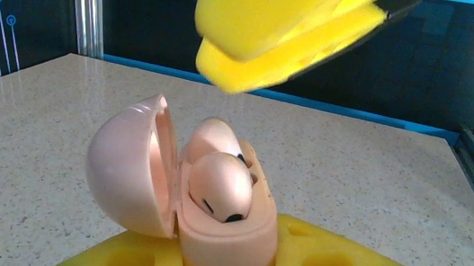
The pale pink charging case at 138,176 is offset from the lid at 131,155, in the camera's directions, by 0.2 centimeters to the right, 0.3 centimeters down and 0.2 centimeters back.
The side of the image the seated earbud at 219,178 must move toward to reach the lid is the left.
